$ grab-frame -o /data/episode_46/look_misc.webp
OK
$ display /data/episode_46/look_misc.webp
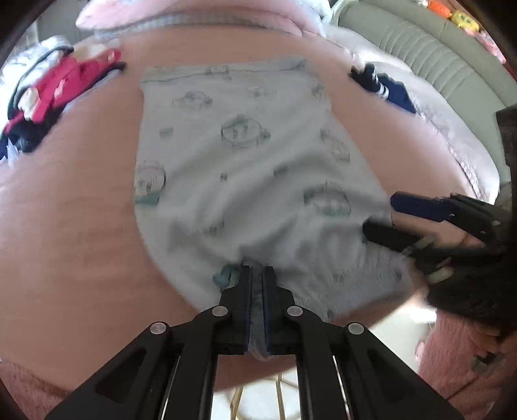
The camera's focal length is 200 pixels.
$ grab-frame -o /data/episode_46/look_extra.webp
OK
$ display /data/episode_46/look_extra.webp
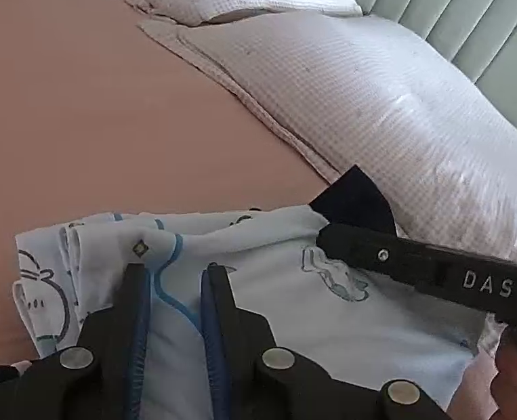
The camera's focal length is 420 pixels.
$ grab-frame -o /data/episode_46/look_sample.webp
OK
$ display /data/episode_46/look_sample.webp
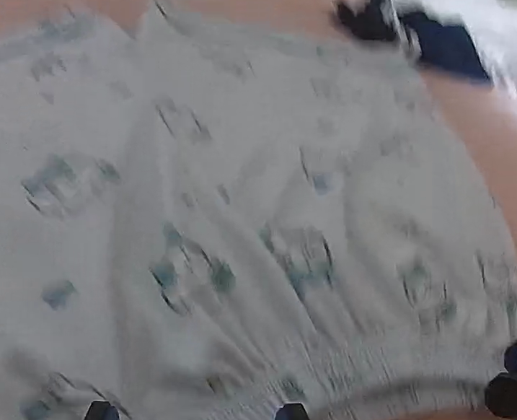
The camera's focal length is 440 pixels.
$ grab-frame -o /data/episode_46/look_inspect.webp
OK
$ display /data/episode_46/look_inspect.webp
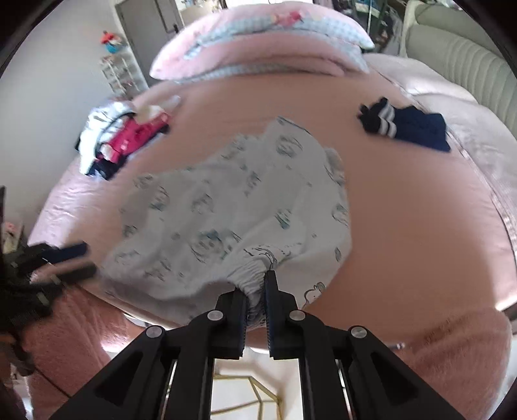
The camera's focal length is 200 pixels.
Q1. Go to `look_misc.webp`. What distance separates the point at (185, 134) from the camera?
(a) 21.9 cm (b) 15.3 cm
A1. b

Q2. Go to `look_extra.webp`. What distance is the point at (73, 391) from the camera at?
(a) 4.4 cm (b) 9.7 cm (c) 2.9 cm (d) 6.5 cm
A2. d

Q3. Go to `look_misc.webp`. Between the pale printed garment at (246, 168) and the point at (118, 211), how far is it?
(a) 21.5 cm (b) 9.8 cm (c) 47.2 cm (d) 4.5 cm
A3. b

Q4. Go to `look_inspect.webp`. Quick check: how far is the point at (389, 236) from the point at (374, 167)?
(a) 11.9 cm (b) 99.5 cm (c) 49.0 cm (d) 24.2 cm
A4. a

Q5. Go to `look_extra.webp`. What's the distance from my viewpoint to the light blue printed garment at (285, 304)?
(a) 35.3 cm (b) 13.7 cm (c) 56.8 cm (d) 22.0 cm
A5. b

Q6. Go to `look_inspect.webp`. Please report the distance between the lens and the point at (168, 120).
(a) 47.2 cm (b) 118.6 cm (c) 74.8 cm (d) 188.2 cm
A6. a

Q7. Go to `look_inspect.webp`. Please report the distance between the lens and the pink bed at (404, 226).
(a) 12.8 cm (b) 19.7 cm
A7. b

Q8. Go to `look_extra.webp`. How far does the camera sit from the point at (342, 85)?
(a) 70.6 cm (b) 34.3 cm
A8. b

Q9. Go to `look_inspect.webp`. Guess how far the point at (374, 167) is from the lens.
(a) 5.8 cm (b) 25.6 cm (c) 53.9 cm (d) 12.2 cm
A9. b

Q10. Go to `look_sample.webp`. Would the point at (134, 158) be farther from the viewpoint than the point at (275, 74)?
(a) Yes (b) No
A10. b

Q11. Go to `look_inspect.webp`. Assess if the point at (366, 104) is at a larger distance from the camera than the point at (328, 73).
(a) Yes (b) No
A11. b

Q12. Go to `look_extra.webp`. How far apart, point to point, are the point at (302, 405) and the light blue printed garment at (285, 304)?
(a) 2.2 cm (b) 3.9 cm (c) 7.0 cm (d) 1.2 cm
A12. c

